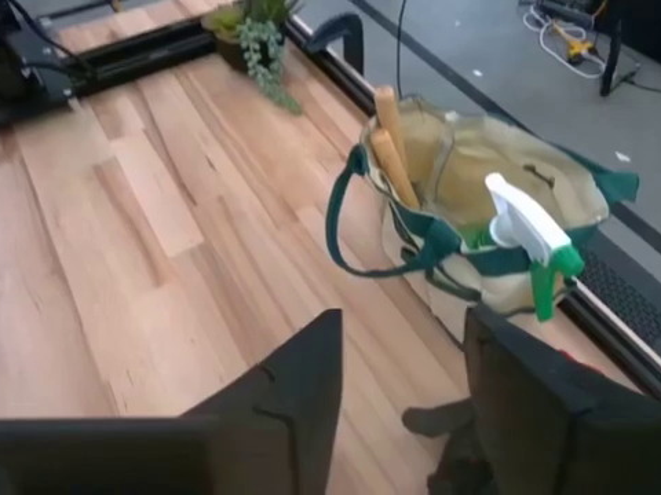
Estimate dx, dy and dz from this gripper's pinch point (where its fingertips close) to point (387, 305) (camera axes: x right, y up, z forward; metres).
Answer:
(0.037, -0.037, 0.318)

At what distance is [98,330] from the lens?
16.84 inches

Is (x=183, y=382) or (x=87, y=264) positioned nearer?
(x=183, y=382)

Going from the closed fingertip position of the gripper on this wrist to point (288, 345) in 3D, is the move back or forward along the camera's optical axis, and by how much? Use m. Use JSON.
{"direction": "back", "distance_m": 0.027}

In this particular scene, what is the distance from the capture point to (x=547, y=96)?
74.35 inches

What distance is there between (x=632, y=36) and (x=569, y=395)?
8.515 ft

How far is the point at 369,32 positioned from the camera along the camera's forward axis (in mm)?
2235

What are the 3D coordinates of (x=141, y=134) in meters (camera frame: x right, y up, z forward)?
(-0.236, 0.142, 0.576)

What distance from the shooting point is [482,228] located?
327 mm

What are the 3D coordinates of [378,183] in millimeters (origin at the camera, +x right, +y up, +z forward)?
(40, 53, 365)

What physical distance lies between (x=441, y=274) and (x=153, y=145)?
414 mm

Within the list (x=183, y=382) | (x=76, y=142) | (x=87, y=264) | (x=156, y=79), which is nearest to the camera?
(x=183, y=382)

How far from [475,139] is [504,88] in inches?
70.78

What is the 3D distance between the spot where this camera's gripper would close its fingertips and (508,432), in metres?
0.035

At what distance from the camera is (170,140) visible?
1.862 feet

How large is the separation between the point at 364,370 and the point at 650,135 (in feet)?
6.356

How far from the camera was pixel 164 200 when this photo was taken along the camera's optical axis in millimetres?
513

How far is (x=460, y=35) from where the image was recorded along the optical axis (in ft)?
7.163

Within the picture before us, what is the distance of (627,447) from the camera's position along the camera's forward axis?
0.161 feet

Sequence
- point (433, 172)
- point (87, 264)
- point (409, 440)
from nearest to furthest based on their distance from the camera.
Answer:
1. point (409, 440)
2. point (433, 172)
3. point (87, 264)

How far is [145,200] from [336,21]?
359 mm

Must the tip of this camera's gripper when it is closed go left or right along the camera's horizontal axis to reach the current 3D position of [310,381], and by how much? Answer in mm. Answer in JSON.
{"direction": "left", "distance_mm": 22}

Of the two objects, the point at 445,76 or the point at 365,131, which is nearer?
the point at 365,131

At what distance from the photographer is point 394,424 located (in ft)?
1.200

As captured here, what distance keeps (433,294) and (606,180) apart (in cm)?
16.0

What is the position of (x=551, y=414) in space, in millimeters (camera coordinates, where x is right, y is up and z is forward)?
(34, -26, 65)
